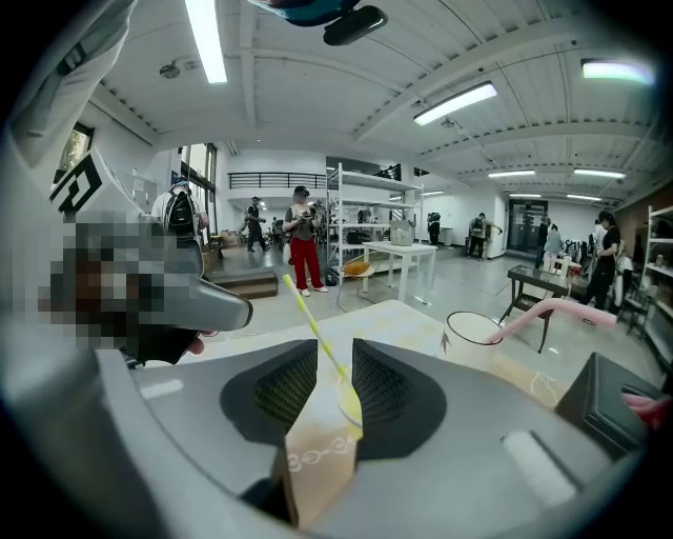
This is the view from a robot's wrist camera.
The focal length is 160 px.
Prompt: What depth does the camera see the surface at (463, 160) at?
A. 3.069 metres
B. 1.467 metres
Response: A

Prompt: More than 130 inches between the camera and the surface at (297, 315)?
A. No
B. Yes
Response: A

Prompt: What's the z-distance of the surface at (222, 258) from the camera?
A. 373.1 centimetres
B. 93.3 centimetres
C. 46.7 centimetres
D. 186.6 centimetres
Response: A

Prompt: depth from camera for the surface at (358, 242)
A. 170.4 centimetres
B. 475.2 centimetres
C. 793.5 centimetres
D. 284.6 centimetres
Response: D

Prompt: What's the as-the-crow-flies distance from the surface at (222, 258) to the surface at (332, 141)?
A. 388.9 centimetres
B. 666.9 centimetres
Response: A

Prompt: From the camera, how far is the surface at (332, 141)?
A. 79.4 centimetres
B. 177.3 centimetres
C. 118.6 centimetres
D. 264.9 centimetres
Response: D

